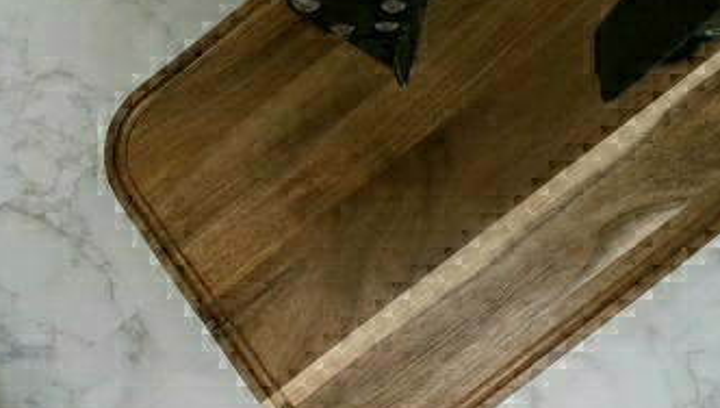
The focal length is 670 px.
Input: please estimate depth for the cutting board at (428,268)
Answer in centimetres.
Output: ~43.5cm.
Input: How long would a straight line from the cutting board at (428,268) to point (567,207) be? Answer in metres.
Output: ~0.098m.
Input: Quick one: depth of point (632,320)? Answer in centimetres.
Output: ~42.6cm.
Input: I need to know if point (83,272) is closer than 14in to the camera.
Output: No.
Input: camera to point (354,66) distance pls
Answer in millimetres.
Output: ~460mm.
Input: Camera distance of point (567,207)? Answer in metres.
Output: ~0.432m.
